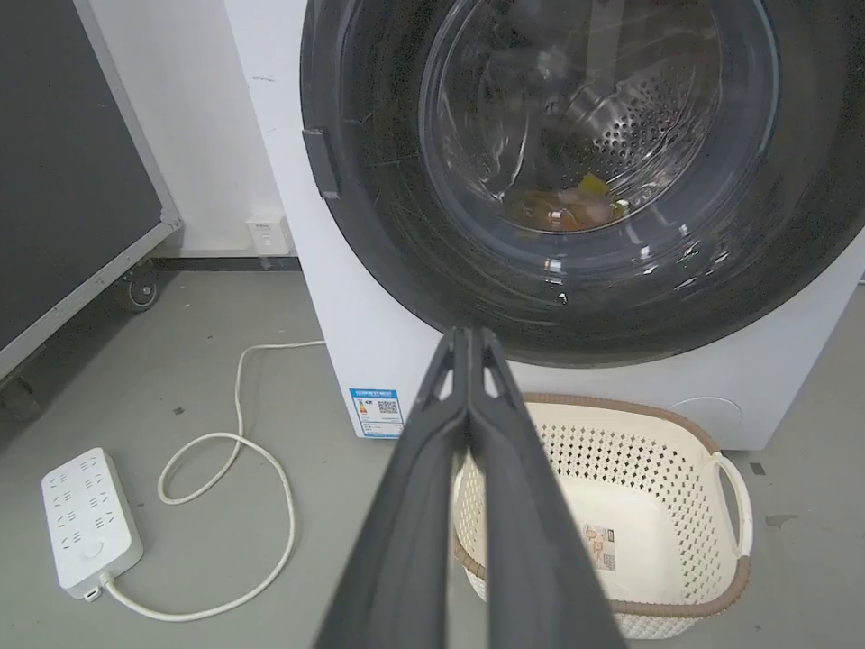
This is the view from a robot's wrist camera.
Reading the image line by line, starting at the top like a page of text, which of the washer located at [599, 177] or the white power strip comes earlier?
the washer
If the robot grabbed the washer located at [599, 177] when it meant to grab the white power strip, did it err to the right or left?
right
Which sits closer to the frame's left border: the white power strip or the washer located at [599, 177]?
the white power strip
